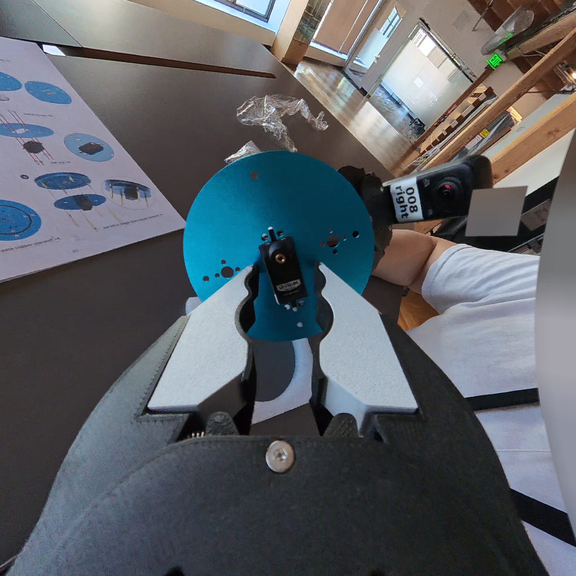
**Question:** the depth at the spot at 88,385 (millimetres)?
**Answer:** 162

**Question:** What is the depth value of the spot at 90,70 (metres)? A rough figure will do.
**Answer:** 0.31

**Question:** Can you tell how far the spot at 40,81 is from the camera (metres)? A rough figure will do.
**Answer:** 0.26

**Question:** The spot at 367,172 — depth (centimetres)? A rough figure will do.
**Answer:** 70

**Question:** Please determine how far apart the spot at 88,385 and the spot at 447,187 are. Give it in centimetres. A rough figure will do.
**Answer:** 30

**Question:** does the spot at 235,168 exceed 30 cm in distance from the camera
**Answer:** No.

